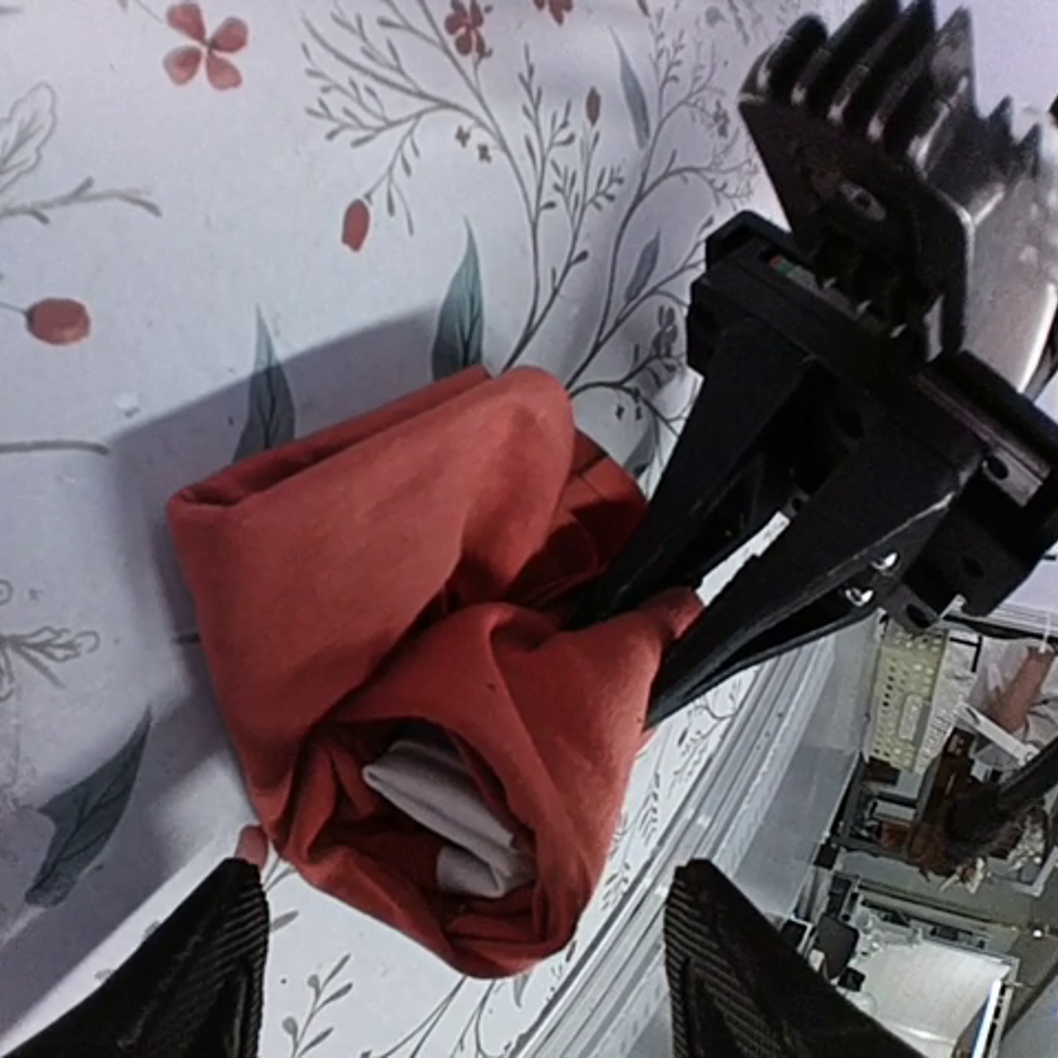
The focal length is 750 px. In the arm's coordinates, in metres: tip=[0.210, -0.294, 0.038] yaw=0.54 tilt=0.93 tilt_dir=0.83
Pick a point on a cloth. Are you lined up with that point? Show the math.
Cloth: at (386, 567)
Spot straight below the gripper: (406, 867)
Offset right in the picture ≈ 0.008 m, after correcting for the viewing angle (in raw pixels, the point is left of the landing spot)
Offset up in the picture ≈ 0.042 m
Picture right, in the arm's axes = (cos(yaw), sin(yaw)) = (cos(0.54), sin(0.54)) = (0.858, 0.514)
Picture up, in the arm's axes = (-sin(yaw), cos(yaw)) = (-0.514, 0.858)
Move = offset right * picture right + offset up * picture up = 0.008 * (0.858, 0.514) + 0.042 * (-0.514, 0.858) = (-0.015, 0.040) m
New position = tip + move = (0.210, -0.294) + (-0.015, 0.040) = (0.195, -0.254) m
Length of the move = sqrt((-0.015)^2 + 0.040^2) = 0.043 m
Lined up (within 0.02 m)? 0.043 >= 0.02, so no
